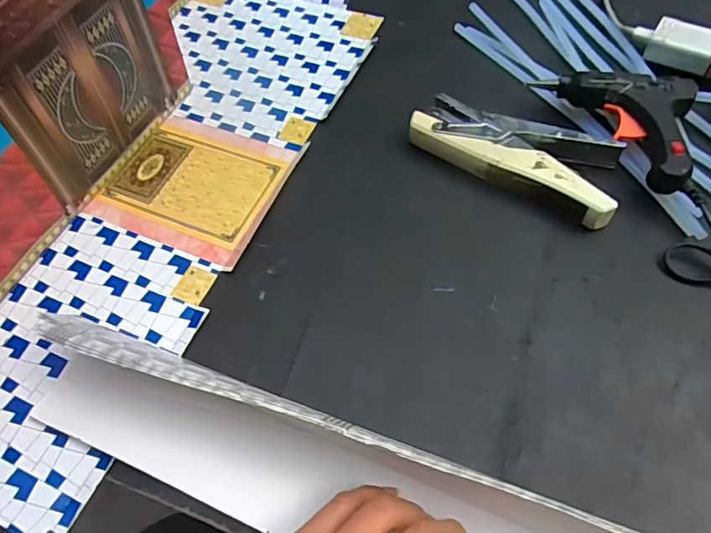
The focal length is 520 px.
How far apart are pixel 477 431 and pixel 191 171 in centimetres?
30.8

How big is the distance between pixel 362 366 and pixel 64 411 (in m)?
0.196

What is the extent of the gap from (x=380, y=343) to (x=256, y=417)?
96mm

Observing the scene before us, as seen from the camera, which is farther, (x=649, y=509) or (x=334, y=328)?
(x=334, y=328)

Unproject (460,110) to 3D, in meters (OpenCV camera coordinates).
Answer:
(0.087, -0.130, 0.428)

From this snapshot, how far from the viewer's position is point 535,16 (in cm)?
50.4

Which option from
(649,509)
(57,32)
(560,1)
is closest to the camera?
(649,509)

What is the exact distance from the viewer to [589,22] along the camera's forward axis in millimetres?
491

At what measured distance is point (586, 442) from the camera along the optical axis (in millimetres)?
308

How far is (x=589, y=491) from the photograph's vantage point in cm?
29.3

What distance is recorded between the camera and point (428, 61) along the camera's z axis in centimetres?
48.7

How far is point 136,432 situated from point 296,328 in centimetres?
11.9

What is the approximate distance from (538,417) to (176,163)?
350mm

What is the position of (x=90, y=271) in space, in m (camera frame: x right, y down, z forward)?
(-0.201, 0.004, 0.392)

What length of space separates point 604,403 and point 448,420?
97 millimetres

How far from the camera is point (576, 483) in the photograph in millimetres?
296

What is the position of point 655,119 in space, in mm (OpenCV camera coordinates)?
(223, -110, 384)

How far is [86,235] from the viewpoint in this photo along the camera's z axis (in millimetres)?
411

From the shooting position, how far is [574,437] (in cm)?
31.0

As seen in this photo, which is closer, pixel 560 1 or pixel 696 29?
pixel 696 29

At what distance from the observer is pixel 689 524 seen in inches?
11.04

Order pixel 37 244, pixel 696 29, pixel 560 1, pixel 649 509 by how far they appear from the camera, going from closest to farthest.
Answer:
pixel 649 509 → pixel 37 244 → pixel 696 29 → pixel 560 1

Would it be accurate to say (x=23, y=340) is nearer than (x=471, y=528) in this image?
No
